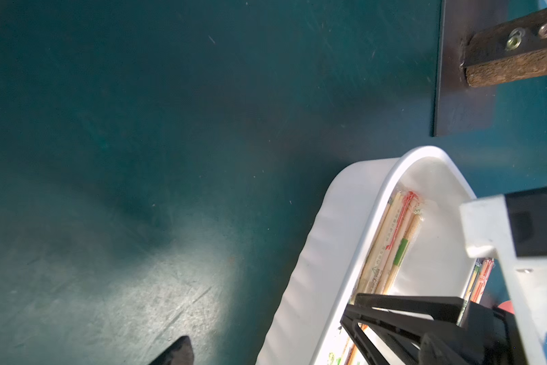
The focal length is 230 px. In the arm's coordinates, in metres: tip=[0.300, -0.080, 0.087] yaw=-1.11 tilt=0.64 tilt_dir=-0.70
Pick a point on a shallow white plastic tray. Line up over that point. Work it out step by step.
Shallow white plastic tray: pixel (436, 265)
Going straight down, the gripper lands at: (247, 260)
Gap right in the image ≈ 0.178 m
Gap up in the image ≈ -0.040 m
Image right, in the arm's axes = (cos(yaw), sin(yaw)) = (cos(-1.11), sin(-1.11)) = (0.445, -0.896)
Image up, in the arm's axes = (-sin(yaw), cos(yaw)) = (0.896, 0.445)
Move = gap right × image right + gap up × image up = 0.178 × (0.445, -0.896) + (-0.040) × (0.896, 0.445) = (0.043, -0.177) m
New position = tip + move = (0.300, -0.080) + (0.043, -0.177) = (0.343, -0.257) m
Distance to move = √(0.043² + (-0.177)²) = 0.182 m
Already lined up (within 0.02 m)? 0.182 ≥ 0.02, so no
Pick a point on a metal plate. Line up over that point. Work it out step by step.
Metal plate: pixel (475, 8)
Going straight down, the gripper lands at: (247, 260)
Gap right in the image ≈ 0.257 m
Gap up in the image ≈ 0.202 m
Image right, in the arm's axes = (cos(yaw), sin(yaw)) = (cos(-1.11), sin(-1.11)) = (0.445, -0.896)
Image up, in the arm's axes = (-sin(yaw), cos(yaw)) = (0.896, 0.445)
Move = gap right × image right + gap up × image up = 0.257 × (0.445, -0.896) + 0.202 × (0.896, 0.445) = (0.295, -0.140) m
New position = tip + move = (0.300, -0.080) + (0.295, -0.140) = (0.595, -0.220) m
Distance to move = √(0.295² + (-0.140)²) = 0.327 m
Already lined up (within 0.02 m)? 0.327 ≥ 0.02, so no
